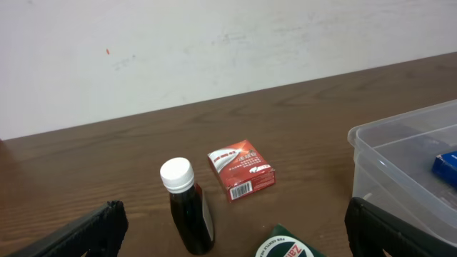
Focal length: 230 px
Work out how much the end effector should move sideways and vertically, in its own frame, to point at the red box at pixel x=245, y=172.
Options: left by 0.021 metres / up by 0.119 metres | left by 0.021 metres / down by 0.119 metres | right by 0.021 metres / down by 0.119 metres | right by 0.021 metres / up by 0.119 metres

right by 0.021 metres / down by 0.119 metres

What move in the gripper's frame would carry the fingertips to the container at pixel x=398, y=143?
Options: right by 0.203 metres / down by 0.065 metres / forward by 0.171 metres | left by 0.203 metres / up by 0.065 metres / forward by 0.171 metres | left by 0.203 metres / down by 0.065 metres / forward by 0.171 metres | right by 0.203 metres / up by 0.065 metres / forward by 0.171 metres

right by 0.203 metres / down by 0.065 metres / forward by 0.171 metres

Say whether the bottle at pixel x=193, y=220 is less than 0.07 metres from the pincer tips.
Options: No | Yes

No

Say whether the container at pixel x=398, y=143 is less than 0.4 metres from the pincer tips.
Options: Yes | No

Yes

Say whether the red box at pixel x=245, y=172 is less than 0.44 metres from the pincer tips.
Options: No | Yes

Yes

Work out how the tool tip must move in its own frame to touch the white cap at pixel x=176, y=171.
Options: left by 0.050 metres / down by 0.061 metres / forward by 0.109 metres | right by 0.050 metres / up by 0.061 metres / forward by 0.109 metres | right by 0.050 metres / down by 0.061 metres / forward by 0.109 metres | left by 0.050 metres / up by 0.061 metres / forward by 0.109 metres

left by 0.050 metres / down by 0.061 metres / forward by 0.109 metres

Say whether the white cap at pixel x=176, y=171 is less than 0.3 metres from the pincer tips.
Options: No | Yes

Yes

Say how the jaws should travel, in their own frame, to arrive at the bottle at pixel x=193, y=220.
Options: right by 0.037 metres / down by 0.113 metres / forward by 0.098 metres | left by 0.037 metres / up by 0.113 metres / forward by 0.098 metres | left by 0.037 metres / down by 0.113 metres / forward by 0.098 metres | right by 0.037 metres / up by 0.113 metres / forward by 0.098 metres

left by 0.037 metres / down by 0.113 metres / forward by 0.098 metres

